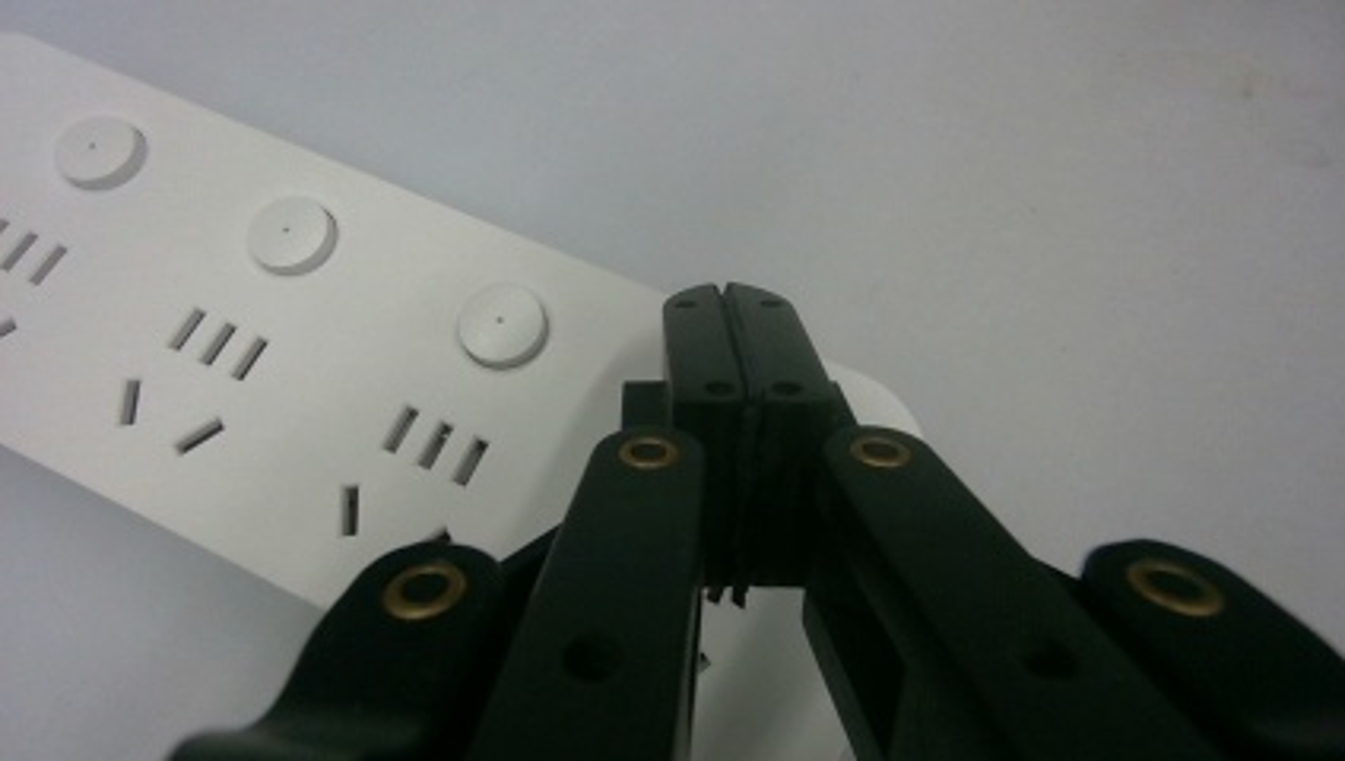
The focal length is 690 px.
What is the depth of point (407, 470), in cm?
10.8
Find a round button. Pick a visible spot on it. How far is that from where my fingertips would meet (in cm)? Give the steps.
Where the fingertips would meet: pixel (734, 393), depth ≈ 11.2 cm
Round button: pixel (502, 318), depth ≈ 11.6 cm
Ahead = object depth − fingertip depth = 11.6 − 11.2 = 0.4 cm
Right of the fingertips ≈ -3.8 cm
Down from the fingertips ≈ -1.2 cm
Straight-line distance = √(ahead² + right² + down²) = √(0.4² + (-3.8)² + (-1.2)²) = 4.0 cm
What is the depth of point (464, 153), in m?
0.163
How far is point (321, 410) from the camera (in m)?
0.112
